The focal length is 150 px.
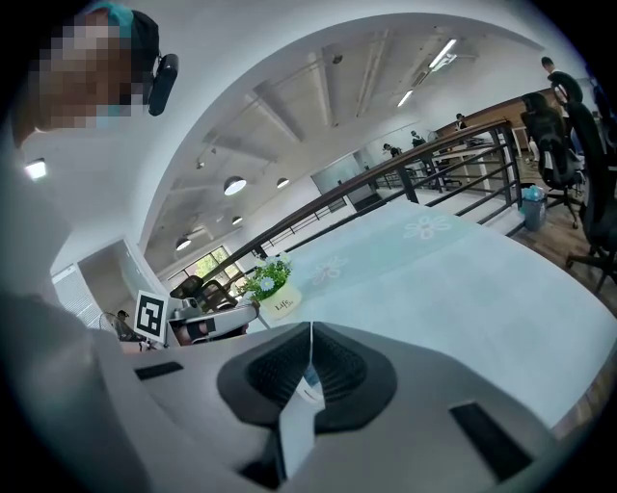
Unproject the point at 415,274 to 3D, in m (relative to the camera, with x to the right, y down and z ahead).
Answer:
(0.252, 0.066, 0.302)

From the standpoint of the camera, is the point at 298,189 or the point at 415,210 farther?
the point at 298,189

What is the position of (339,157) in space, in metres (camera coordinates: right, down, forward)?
(1.460, -4.440, 6.421)

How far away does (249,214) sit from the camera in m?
7.467

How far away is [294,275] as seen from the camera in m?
0.690

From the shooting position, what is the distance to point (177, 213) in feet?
14.008

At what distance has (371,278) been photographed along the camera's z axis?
15.12 inches

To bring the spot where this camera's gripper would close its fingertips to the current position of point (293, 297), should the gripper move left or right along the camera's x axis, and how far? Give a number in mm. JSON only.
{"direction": "left", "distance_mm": 45}

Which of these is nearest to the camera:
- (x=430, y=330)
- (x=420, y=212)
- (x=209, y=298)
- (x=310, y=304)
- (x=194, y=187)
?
(x=430, y=330)

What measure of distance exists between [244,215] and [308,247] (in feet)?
24.754

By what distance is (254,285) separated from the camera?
0.380 meters

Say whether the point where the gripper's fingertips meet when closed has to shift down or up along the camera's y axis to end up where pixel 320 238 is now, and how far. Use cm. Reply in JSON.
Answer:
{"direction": "up", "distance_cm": 11.8}

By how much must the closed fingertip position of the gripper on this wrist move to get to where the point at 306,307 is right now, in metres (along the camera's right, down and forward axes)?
(-0.005, 0.131, 0.318)

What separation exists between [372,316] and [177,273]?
25.093 feet

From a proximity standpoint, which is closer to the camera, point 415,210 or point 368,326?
point 368,326

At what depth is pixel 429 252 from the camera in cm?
32.8

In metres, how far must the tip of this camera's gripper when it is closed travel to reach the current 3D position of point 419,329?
0.230

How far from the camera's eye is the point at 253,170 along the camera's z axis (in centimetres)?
569.7

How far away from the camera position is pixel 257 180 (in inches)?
258.95

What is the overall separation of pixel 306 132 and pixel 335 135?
4.872 ft

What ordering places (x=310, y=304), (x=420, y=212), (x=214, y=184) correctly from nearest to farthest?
(x=310, y=304)
(x=420, y=212)
(x=214, y=184)

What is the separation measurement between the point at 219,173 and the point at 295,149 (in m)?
3.745

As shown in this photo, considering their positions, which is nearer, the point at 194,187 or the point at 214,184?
the point at 194,187

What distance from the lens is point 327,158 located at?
21.216 feet

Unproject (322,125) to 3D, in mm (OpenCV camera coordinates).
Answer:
(562, -5571, 5488)

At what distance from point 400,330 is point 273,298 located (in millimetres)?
313

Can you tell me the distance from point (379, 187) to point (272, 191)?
5.241 m
